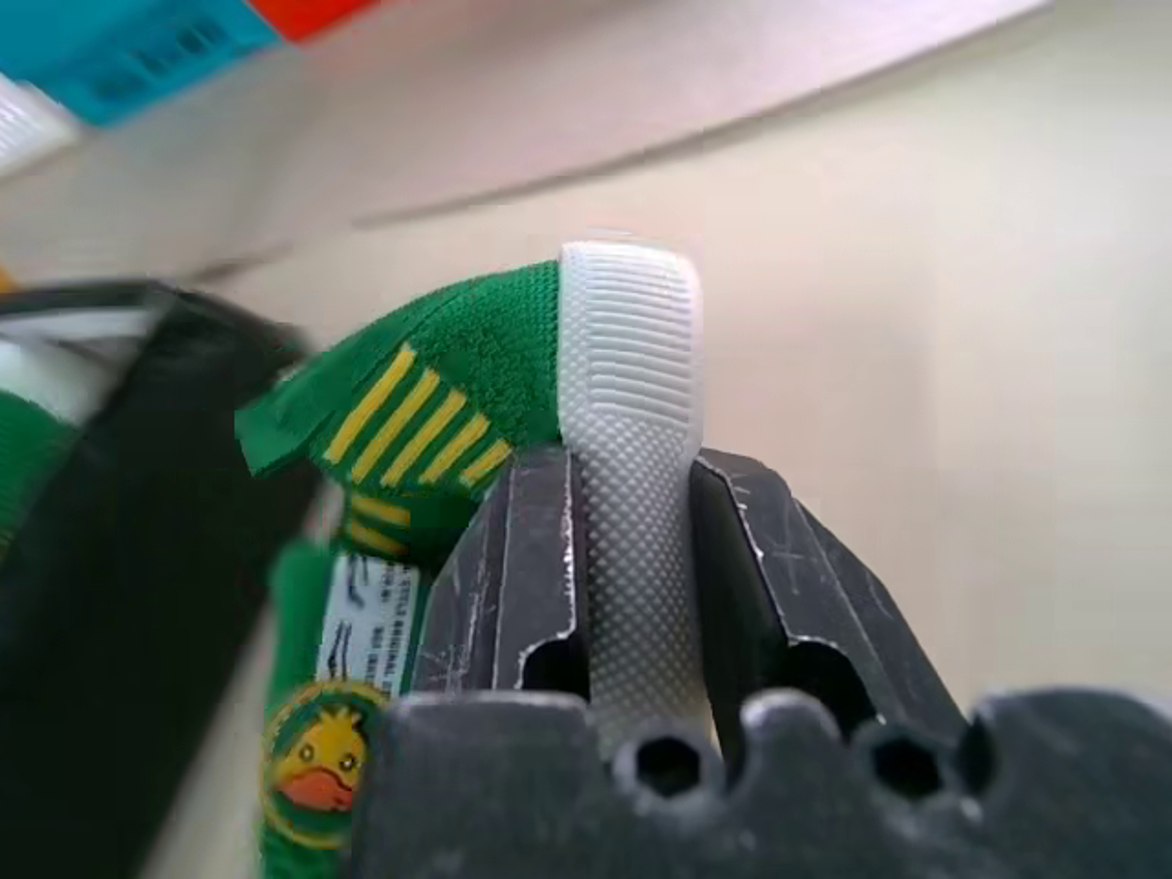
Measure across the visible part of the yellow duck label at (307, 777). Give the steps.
Actual size ≈ 2.5 cm
Edge pixels: (289, 837), (337, 681)
Apparent size = √((337 − 289)² + (837 − 681)²) = 163 px
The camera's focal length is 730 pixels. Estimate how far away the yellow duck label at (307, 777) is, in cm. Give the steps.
Distance from the camera = focal length × actual size ÷ apparent size = 730 × 2.5 ÷ 163 = 11.2 cm
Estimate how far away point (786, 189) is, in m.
0.163
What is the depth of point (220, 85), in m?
0.388
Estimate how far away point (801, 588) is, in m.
0.066
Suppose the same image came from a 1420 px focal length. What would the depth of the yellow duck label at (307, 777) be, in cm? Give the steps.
Distance from the camera = focal length × actual size ÷ apparent size = 1420 × 2.5 ÷ 163 = 21.8 cm
